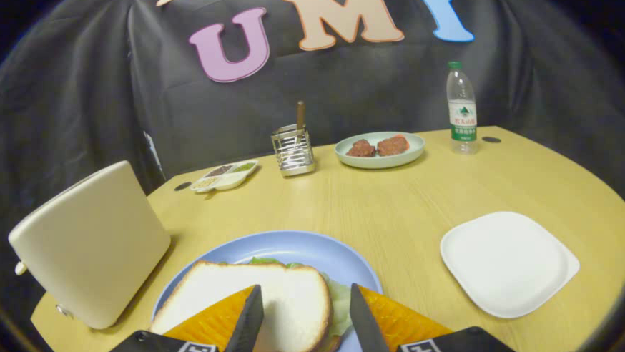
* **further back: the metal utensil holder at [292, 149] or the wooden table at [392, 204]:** The metal utensil holder
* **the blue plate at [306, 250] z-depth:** 0.244 m
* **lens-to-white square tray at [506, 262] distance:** 0.161 m
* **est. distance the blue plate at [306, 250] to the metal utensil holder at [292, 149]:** 0.325 m
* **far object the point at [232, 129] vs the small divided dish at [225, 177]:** The point at [232, 129]
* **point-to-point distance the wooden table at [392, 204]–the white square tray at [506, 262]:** 0.195 m
